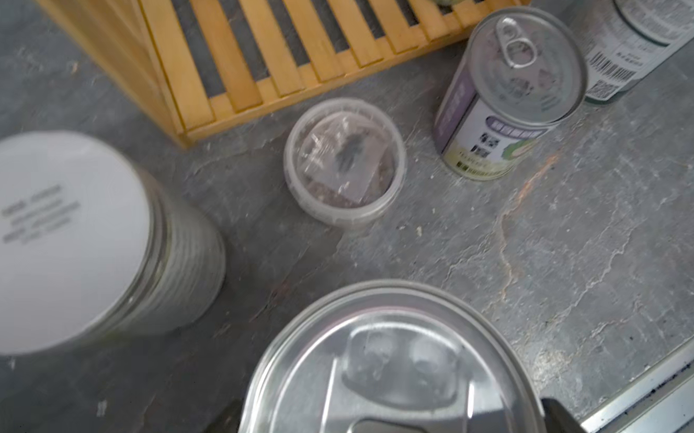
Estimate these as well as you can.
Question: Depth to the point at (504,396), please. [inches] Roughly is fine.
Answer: 3 in

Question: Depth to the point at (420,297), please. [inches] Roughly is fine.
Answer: 4 in

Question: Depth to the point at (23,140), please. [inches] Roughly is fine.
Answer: 6 in

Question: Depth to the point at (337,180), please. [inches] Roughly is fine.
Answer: 8 in

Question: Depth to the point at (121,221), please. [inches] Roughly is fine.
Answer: 6 in

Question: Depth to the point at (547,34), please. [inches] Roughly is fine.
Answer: 8 in

